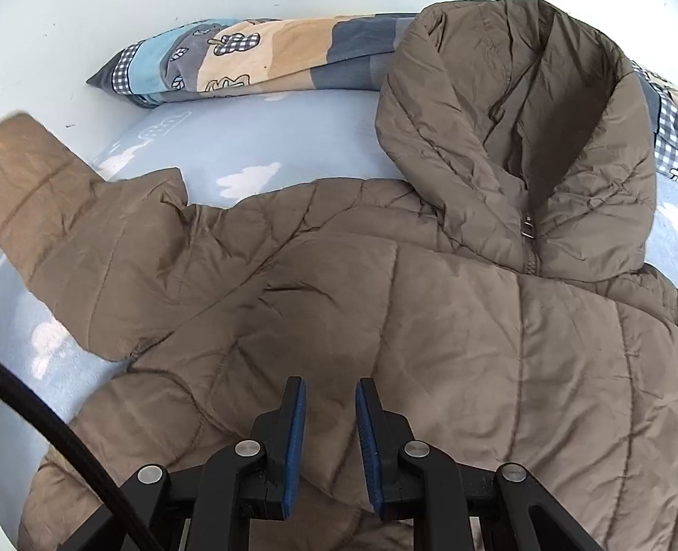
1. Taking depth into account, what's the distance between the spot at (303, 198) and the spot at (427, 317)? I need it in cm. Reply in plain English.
The real-world distance between the spot at (303, 198) and the spot at (427, 317) is approximately 16.1 cm.
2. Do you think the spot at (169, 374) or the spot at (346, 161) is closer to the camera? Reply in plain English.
Comparing how far the spot at (169, 374) and the spot at (346, 161) are from the camera, the nearer is the spot at (169, 374).
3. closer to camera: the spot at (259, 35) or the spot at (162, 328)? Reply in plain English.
Looking at the spot at (259, 35) and the spot at (162, 328), what sits nearer the lens is the spot at (162, 328).
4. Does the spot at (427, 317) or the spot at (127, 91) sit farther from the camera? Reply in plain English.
As for the spot at (427, 317) and the spot at (127, 91), the farther away is the spot at (127, 91).
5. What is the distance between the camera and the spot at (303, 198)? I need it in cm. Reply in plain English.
The spot at (303, 198) sits 26.8 cm from the camera.
